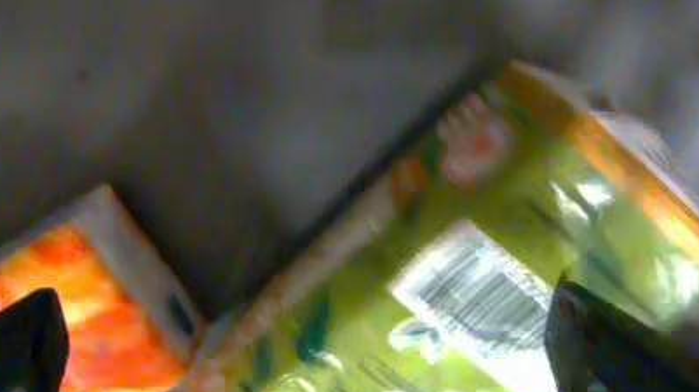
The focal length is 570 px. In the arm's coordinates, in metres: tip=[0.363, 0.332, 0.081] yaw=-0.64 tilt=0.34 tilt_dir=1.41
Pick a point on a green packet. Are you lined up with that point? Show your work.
Green packet: at (387, 338)
Going straight down, the gripper lands at: (327, 254)
Error right in the image ≈ 0.013 m
Error up in the image ≈ -0.011 m
Image right, in the arm's axes = (cos(yaw), sin(yaw)) = (cos(-0.64), sin(-0.64)) = (0.802, -0.597)
Image up, in the arm's axes = (-sin(yaw), cos(yaw)) = (0.597, 0.802)
Move = error right × image right + error up × image up = 0.013 × (0.802, -0.597) + (-0.011) × (0.597, 0.802) = (0.004, -0.017) m
Target = tip + move = (0.363, 0.332) + (0.004, -0.017) = (0.367, 0.315) m
Length of the move = √(0.004² + (-0.017)²) = 0.017 m
Lined up (within 0.02 m)? 0.017 < 0.02, so yes
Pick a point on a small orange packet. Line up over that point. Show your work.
Small orange packet: at (89, 256)
Going straight down, the gripper lands at: (327, 254)
Error right in the image ≈ -0.060 m
Error up in the image ≈ -0.008 m
Image right, in the arm's axes = (cos(yaw), sin(yaw)) = (cos(-0.64), sin(-0.64)) = (0.802, -0.597)
Image up, in the arm's axes = (-sin(yaw), cos(yaw)) = (0.597, 0.802)
Move = error right × image right + error up × image up = -0.060 × (0.802, -0.597) + (-0.008) × (0.597, 0.802) = (-0.053, 0.029) m
Target = tip + move = (0.363, 0.332) + (-0.053, 0.029) = (0.310, 0.361) m
Length of the move = √((-0.053)² + 0.029²) = 0.060 m
Lined up to begin with (within 0.02 m)? 0.060 ≥ 0.02, so no
